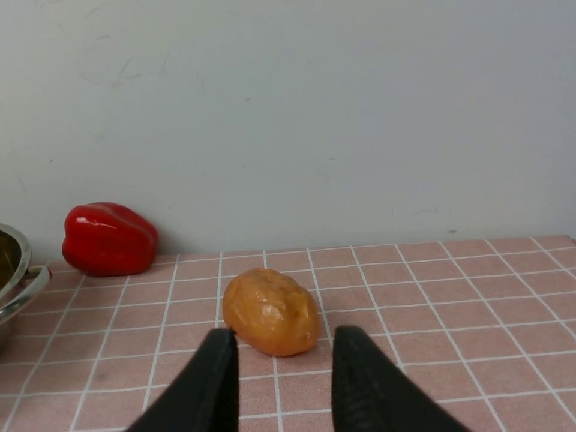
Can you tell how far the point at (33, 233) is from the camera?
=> 606 mm.
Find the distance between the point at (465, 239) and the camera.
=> 626 mm.
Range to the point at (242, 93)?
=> 546 mm.
